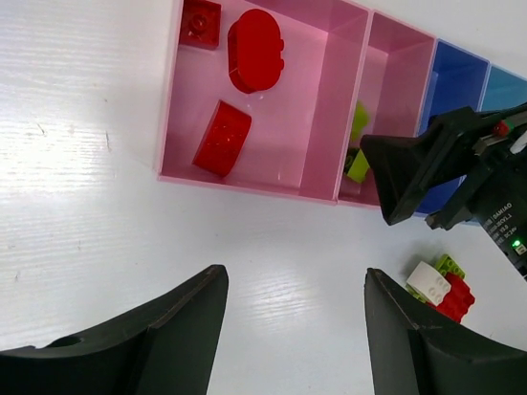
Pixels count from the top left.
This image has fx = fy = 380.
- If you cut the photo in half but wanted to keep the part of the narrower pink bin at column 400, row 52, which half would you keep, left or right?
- Right
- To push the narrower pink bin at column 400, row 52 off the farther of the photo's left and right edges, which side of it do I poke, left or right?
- Right
